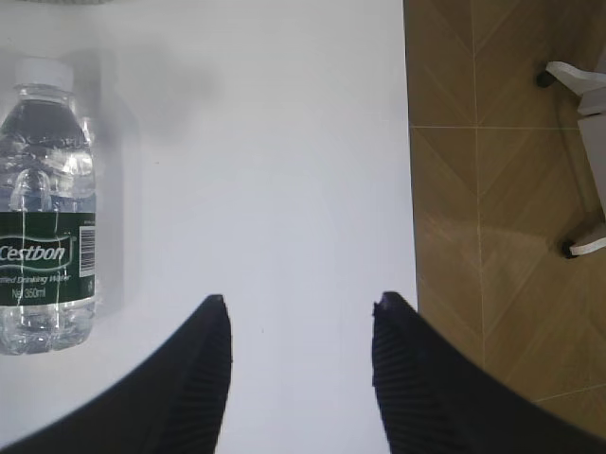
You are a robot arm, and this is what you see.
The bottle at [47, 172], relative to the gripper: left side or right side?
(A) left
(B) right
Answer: A
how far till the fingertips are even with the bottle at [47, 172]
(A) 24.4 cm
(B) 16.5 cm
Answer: B
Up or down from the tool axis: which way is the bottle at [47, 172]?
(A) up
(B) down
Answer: B
